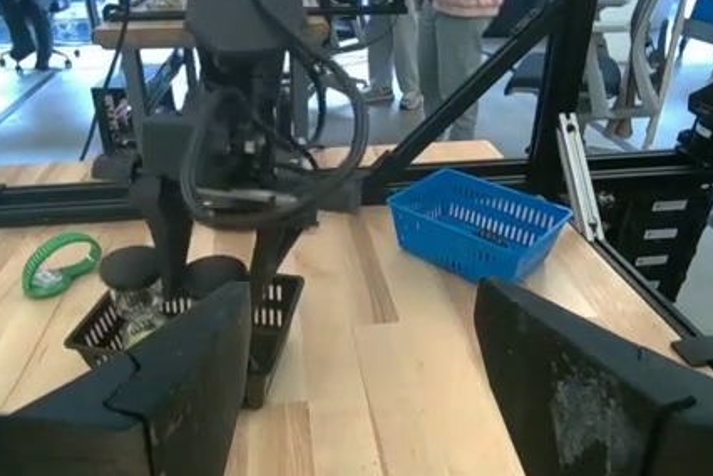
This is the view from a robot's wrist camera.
The photo places the black tray located at (94,341) at a depth of 40.8 cm.
The lateral move that lines the hand up with the black tray located at (94,341) is 18.1 cm to the left.
